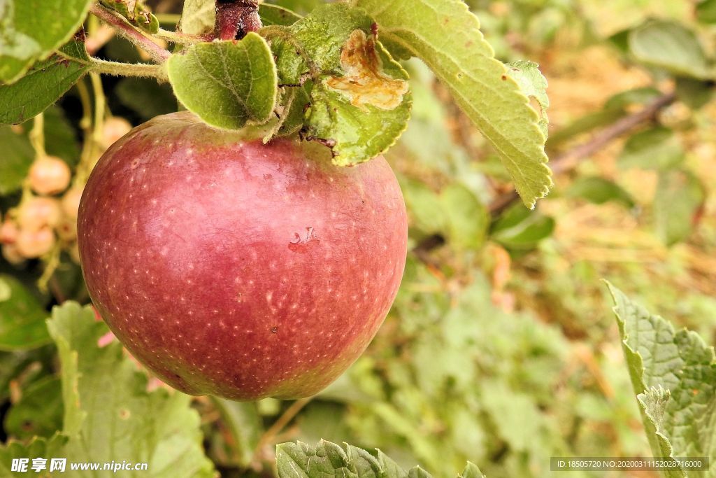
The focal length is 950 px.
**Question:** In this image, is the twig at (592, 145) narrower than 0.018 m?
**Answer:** Yes

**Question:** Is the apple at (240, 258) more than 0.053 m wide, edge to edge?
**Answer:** Yes

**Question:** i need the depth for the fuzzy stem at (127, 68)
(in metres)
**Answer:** Approx. 0.218 m

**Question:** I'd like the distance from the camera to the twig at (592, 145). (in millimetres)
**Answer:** Approx. 520 mm

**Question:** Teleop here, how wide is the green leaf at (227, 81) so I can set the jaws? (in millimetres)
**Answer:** Approx. 24 mm

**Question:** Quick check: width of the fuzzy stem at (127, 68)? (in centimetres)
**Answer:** Approx. 0.3 cm

